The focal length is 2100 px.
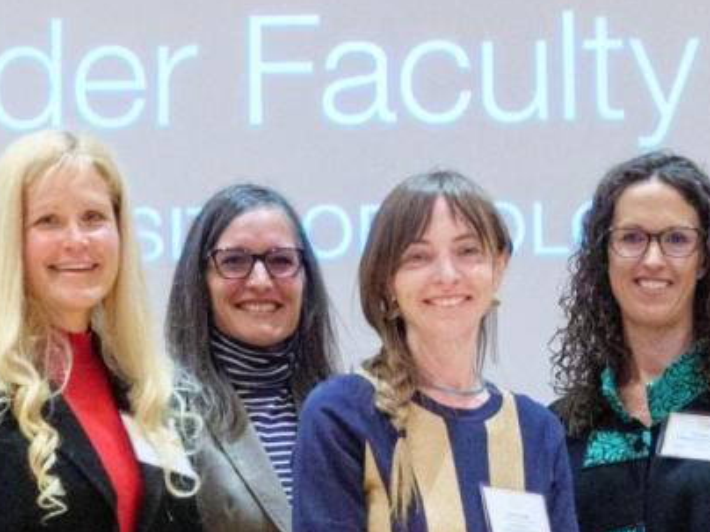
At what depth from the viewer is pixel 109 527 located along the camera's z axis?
101 inches

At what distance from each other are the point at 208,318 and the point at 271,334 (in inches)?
4.4

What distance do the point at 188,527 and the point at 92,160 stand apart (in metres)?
0.48

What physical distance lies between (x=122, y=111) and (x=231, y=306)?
106 centimetres

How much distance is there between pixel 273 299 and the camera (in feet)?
10.7

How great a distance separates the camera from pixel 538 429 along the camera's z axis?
2.79m

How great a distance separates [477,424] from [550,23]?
5.24ft

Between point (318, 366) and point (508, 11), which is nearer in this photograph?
point (318, 366)

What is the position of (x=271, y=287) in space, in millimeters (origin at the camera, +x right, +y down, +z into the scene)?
(-126, 33, 3264)

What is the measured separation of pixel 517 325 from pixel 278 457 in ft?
3.38

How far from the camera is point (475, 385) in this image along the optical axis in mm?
2835

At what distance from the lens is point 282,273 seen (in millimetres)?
3275

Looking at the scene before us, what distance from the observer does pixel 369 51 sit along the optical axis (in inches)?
165

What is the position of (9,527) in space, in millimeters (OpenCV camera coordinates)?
(-406, 311, 2532)

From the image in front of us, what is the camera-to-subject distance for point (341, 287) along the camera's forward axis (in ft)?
13.6

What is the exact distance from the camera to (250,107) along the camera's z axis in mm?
4205

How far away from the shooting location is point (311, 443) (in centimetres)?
272

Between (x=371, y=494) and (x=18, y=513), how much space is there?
448mm

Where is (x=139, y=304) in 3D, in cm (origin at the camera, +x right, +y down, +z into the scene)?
(-27, 5, 275)

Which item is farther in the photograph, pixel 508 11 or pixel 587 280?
pixel 508 11
